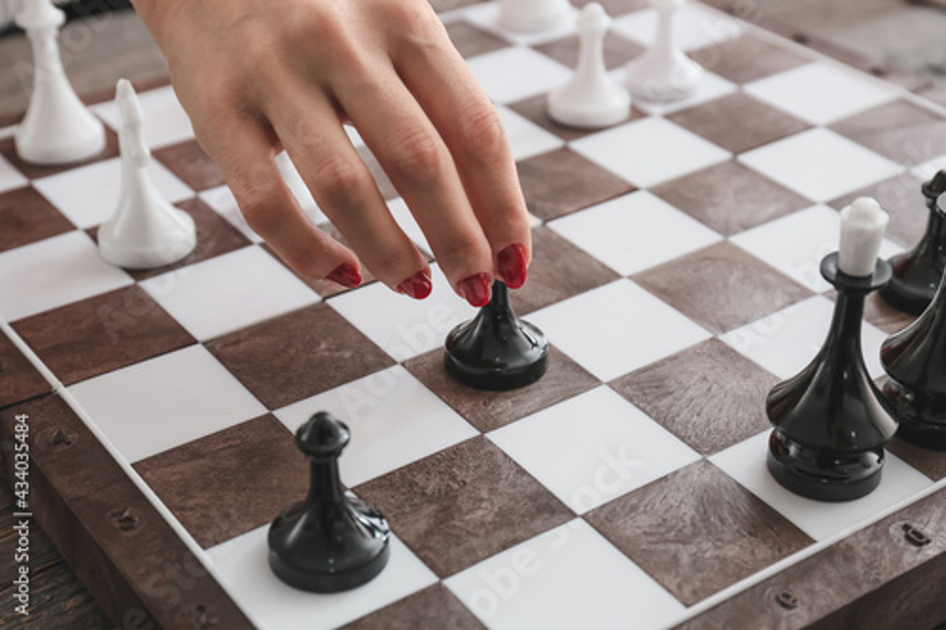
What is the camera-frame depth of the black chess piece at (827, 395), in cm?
53.7
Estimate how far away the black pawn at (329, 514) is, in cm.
50.7
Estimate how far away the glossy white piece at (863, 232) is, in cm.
50.9
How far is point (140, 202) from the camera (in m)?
0.664
